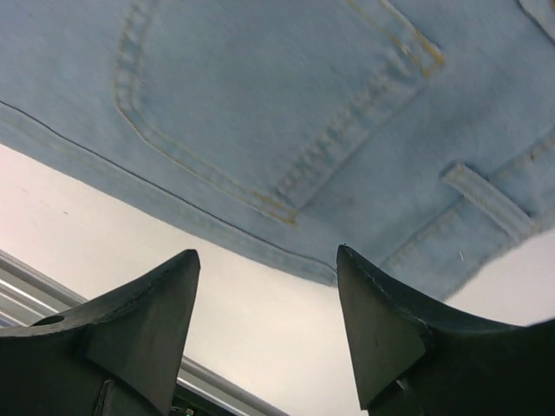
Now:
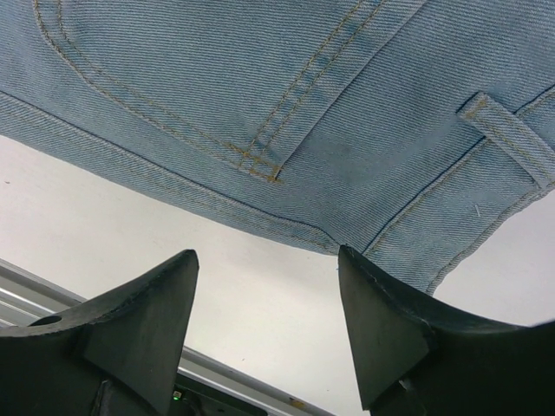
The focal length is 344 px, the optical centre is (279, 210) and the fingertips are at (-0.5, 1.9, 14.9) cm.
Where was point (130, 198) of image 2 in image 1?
[167, 231]
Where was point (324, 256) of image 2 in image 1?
[330, 289]
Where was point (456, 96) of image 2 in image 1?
[439, 164]
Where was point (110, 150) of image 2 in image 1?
[156, 192]
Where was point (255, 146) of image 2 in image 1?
[275, 194]
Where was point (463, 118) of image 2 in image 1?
[445, 181]
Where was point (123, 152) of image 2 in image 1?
[166, 194]
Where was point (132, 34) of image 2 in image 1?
[184, 106]
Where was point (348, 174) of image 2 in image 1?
[352, 221]
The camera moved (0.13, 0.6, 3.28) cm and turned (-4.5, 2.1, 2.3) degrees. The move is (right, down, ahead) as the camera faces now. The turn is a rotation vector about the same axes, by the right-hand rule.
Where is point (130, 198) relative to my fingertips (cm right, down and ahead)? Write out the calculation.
Same point in image 1: (167, 231)
Lens distortion: small
Corrected for the turn = (167, 231) rotated by (4.5, -2.1, -2.3) degrees = (154, 209)
Parallax in x = 154 − 130 = 24 px
Pixels from centre = 154 − 279 = -125 px
Depth = (focal length × move right − pixels from centre × move ahead) / parallax = (344 × 0.13 − (-125) × 3.28) / 24 = (44.72 − (-410)) / 24 = 454.72 / 24 = 18.9 cm
Right of the camera = (x − centre x) × depth / focal length = (130 − 279) × 18.9 / 344 = -8.2 cm
Down from the camera = (y − centre y) × depth / focal length = (198 − 210) × 18.9 / 344 = -0.7 cm
Offset = (right, down, depth) − fingertips = (-8.2, -0.7, 18.9) − (-0.5, 1.9, 14.9) = (-7.7, -2.6, 4.0) cm
Between the fingers? no
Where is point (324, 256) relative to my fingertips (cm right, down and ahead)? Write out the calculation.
Same point in image 1: (330, 289)
Lens distortion: small
Corrected for the turn = (330, 289) rotated by (4.5, -2.1, -2.3) degrees = (319, 259)
Parallax in x = 319 − 324 = -5 px, too small to triangulate
Estimated depth ≈ 20.5 cm
Right of the camera = (x − centre x) × depth / focal length = (324 − 279) × 20.5 / 344 = 2.7 cm
Down from the camera = (y − centre y) × depth / focal length = (256 − 210) × 20.5 / 344 = 2.7 cm
Offset = (right, down, depth) − fingertips = (2.7, 2.7, 20.5) − (-0.5, 1.9, 14.9) = (3.2, 0.8, 5.6) cm
Between the fingers? no
